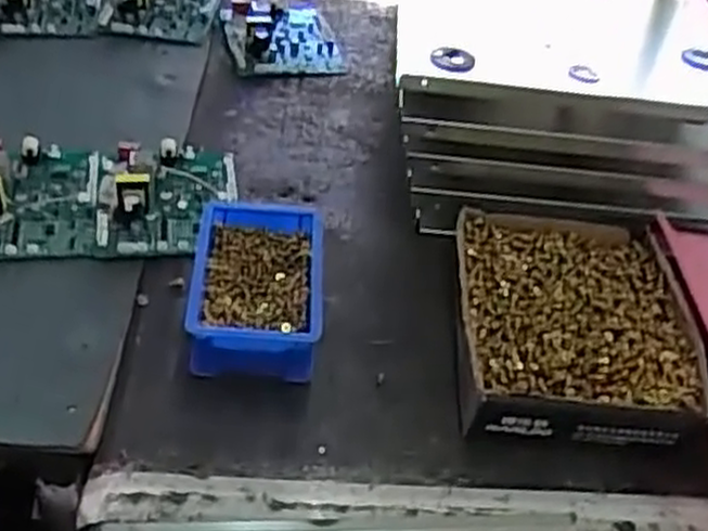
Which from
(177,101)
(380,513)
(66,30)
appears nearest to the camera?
(380,513)

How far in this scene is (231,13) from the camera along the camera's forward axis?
991 millimetres

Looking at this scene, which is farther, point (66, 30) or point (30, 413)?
point (66, 30)

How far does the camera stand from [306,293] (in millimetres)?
650

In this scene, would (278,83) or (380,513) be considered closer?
(380,513)

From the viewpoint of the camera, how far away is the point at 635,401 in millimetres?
616

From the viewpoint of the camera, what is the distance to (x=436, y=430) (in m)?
0.626

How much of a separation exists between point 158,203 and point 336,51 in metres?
0.323

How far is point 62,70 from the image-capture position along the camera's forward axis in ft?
3.159

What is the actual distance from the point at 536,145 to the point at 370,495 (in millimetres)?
328

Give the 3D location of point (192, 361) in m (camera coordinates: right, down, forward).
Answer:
(-0.120, 0.071, 0.636)

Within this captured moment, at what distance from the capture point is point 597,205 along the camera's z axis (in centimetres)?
76.8

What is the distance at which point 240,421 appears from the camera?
0.616 metres

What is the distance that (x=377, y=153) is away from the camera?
85.8 cm

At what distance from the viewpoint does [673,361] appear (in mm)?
647

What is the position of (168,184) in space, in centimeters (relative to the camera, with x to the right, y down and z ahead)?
(-17.0, -7.4, 78.6)

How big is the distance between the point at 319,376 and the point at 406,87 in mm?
235

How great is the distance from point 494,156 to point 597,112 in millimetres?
90

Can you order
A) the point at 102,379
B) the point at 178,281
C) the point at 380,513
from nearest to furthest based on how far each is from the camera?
the point at 380,513 < the point at 102,379 < the point at 178,281

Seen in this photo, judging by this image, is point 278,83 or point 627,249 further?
point 278,83

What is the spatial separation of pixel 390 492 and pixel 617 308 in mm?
237

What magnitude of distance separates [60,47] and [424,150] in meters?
0.500

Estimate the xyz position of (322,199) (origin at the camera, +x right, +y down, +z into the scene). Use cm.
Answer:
(-2.9, -6.0, 78.9)
